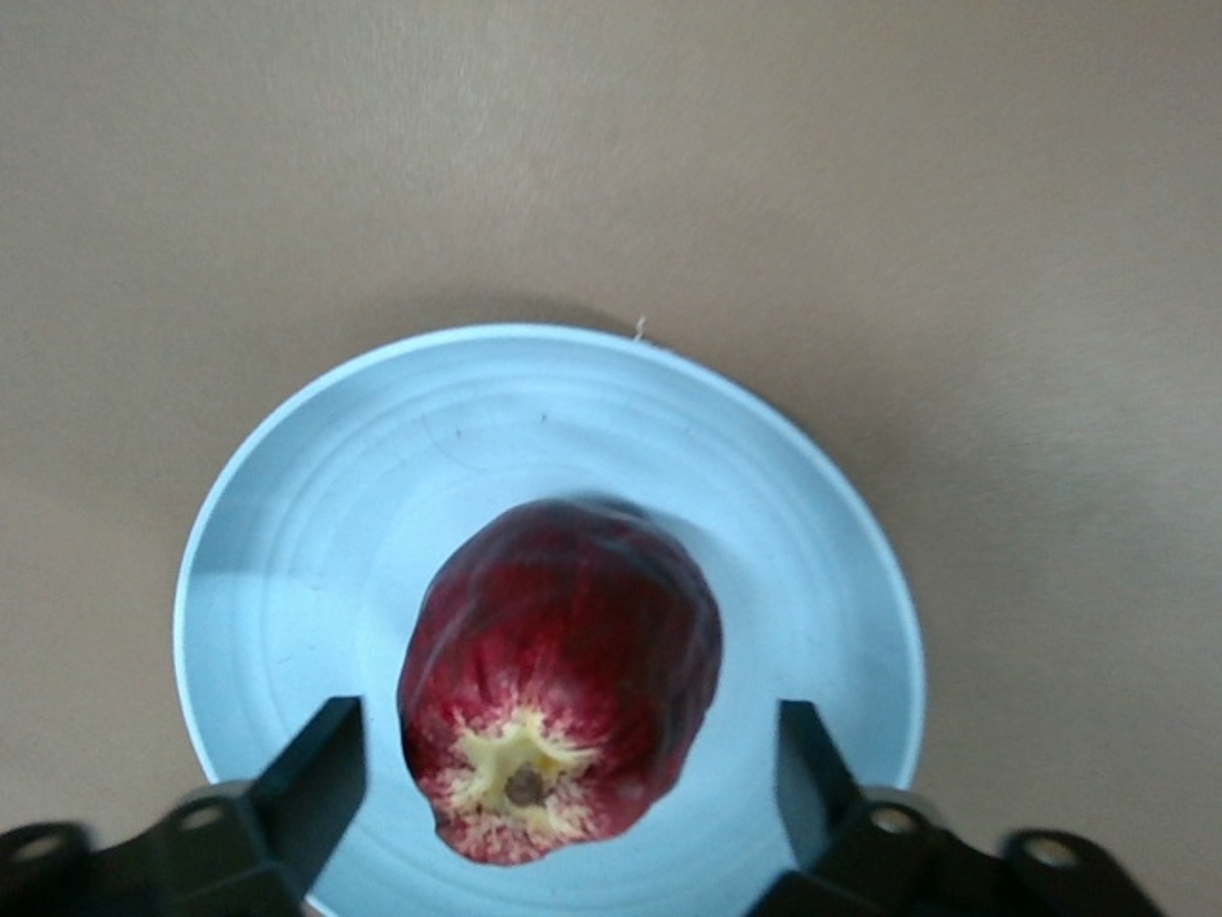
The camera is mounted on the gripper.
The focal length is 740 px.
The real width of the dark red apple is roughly 7.2 cm.
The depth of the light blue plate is 20.7 cm.
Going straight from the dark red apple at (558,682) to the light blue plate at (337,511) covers 10.4 cm.
